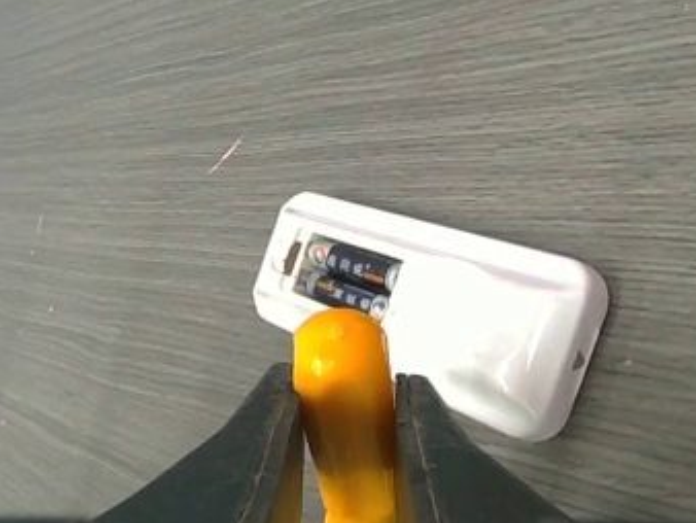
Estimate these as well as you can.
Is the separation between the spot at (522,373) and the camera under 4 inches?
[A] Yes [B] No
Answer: B
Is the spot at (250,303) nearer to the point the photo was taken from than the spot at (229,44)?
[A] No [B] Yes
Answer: B
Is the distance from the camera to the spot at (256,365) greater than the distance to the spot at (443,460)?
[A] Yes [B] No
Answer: A
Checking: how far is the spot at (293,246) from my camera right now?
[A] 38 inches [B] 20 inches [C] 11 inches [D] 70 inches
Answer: C
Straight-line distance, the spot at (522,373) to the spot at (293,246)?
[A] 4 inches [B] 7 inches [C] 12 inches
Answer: A
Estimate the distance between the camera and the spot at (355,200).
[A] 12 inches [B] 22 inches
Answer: A
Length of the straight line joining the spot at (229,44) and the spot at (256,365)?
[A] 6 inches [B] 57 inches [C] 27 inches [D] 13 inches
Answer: A
